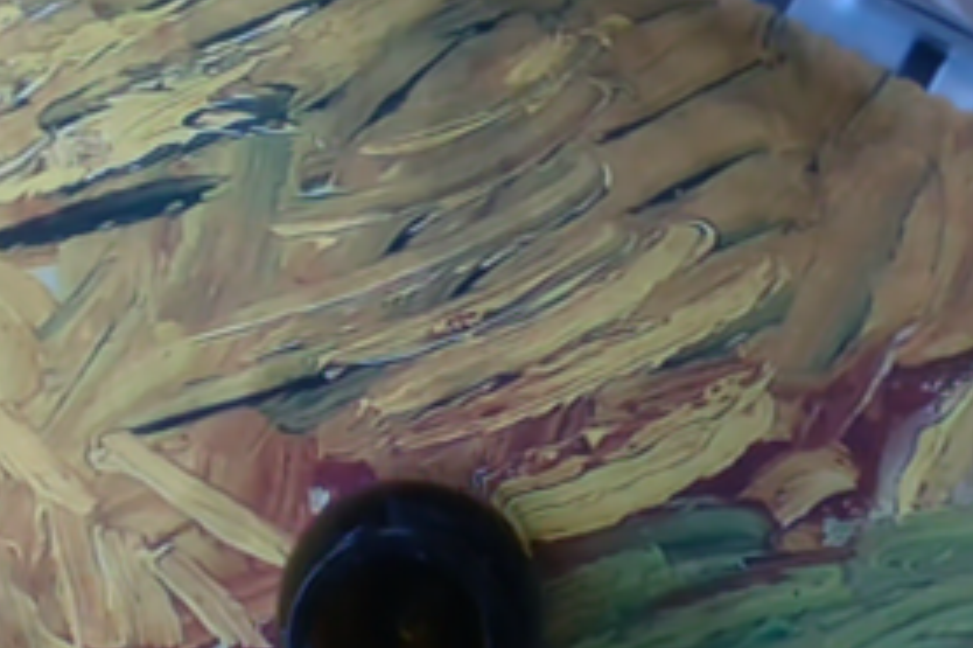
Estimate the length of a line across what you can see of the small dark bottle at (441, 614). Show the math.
Actual span: about 5.2 cm
Endpoints: (278, 608), (536, 619)
Apparent span = sqrt((536 - 278)^2 + (619 - 608)^2) = 258 px
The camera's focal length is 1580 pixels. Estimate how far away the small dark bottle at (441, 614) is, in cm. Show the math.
Depth = focal length * actual span / apparent span = 1580 * 5.2 / 258 = 31.8 cm
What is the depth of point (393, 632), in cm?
29.6
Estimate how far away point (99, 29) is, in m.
0.40
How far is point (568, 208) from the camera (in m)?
0.39
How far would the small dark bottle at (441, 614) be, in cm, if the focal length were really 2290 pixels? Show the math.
Depth = focal length * actual span / apparent span = 2290 * 5.2 / 258 = 46.2 cm
